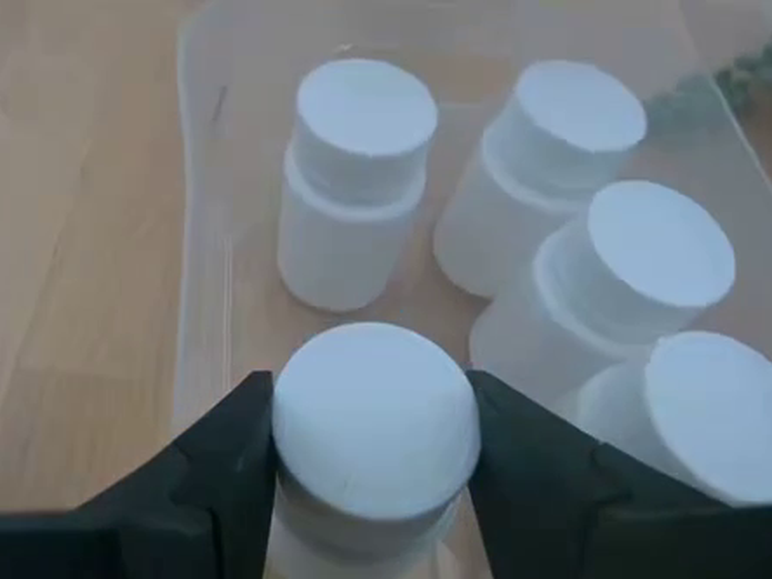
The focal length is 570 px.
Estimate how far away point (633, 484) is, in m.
0.06
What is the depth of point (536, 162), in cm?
15.0
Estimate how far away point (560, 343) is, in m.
0.14
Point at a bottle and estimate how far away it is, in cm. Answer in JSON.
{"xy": [364, 127], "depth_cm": 13.7}
